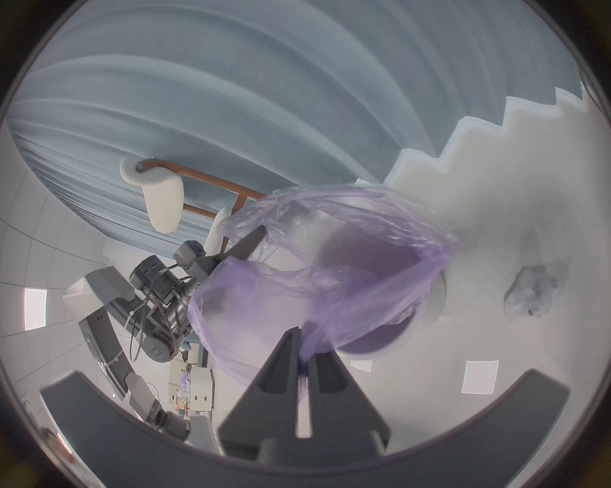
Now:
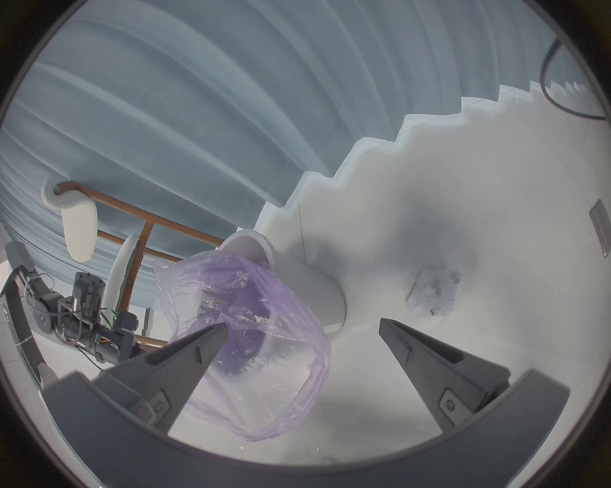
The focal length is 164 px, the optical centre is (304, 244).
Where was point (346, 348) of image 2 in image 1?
[438, 336]
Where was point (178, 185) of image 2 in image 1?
[272, 159]
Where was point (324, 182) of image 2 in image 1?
[424, 162]
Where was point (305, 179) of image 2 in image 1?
[403, 157]
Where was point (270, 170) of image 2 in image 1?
[371, 145]
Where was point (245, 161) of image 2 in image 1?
[346, 136]
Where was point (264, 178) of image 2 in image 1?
[365, 154]
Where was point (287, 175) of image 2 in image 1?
[386, 151]
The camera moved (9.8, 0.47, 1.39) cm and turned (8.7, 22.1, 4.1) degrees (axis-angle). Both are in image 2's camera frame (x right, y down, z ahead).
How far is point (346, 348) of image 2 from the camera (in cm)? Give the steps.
In image 1: (438, 336)
Lens distortion: too large to triangulate
Depth by eye ≈ 30.7 cm
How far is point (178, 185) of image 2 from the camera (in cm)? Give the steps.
In image 1: (272, 159)
Lens distortion: too large to triangulate
Depth by eye ≈ 40.4 cm
